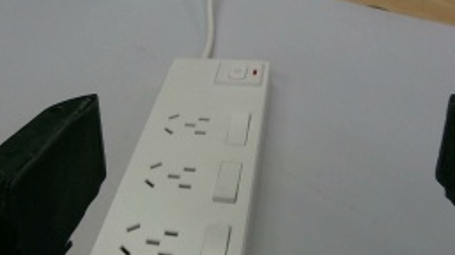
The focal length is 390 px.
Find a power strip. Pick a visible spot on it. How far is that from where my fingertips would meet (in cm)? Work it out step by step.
Where the fingertips would meet: pixel (265, 107), depth ~ 11.2 cm
Power strip: pixel (169, 252), depth ~ 21.0 cm
Forward = object depth - fingertip depth = 21.0 - 11.2 = 9.8 cm
Right of the fingertips ~ -4.5 cm
Down from the fingertips ~ 8.5 cm
Total distance = sqrt(forward**2 + right**2 + down**2) = sqrt(9.8**2 + (-4.5)**2 + 8.5**2) = 13.7 cm
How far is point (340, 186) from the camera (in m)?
0.258
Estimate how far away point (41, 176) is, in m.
0.068
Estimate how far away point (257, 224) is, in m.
0.244
